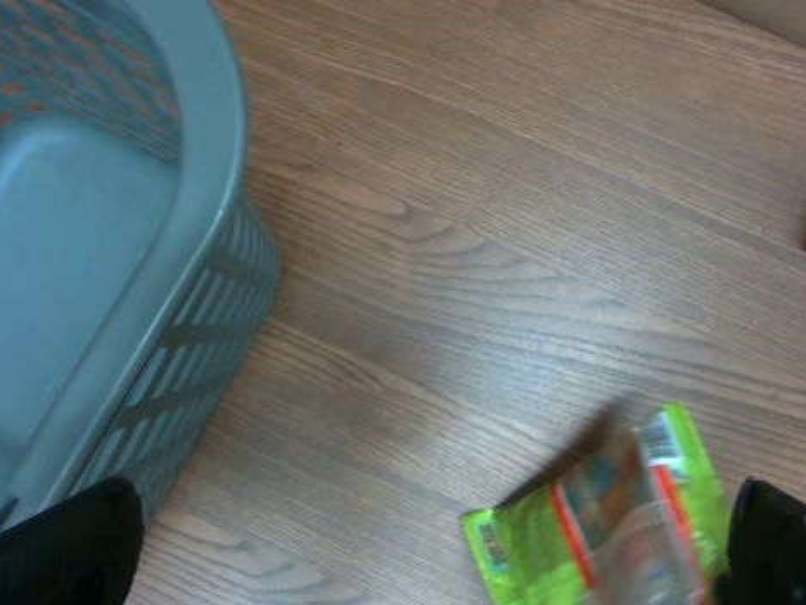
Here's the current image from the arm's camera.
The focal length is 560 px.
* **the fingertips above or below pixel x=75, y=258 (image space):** below
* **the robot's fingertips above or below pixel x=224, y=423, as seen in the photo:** below
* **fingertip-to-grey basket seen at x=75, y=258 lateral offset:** 277 mm to the left
